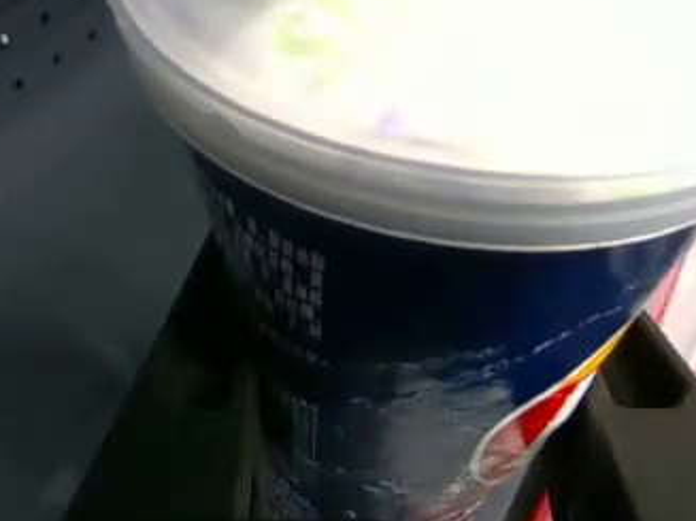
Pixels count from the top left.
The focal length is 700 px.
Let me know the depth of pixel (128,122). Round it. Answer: About 0.36 m from the camera.
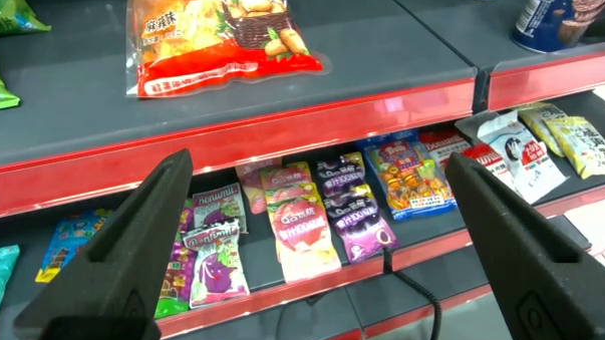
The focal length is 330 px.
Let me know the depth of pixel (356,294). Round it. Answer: About 1.01 m from the camera.
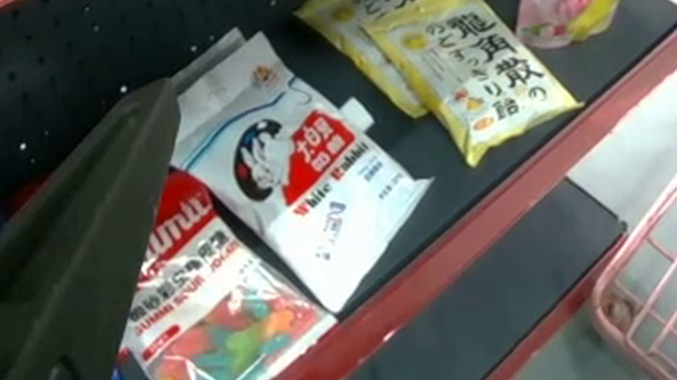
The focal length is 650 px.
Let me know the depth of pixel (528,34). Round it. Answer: About 0.66 m from the camera.
